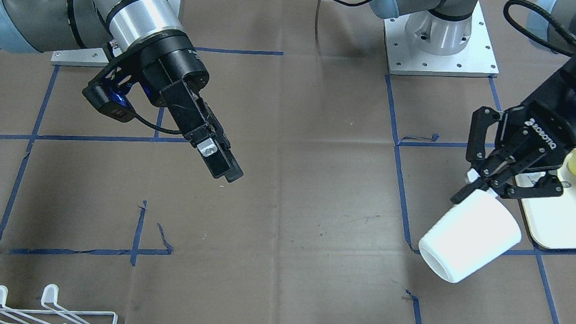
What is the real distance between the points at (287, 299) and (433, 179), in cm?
37.3
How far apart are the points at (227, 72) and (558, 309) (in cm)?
80.5
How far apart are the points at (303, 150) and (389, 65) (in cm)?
30.2
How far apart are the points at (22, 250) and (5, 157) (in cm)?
20.7
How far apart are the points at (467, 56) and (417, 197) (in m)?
0.389
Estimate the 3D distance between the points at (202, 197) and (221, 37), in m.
0.416
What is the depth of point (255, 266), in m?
0.836
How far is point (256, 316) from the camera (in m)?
0.796
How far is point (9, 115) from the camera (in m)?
0.978
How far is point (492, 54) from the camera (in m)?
1.109
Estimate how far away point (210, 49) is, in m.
1.086
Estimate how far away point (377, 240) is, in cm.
87.4
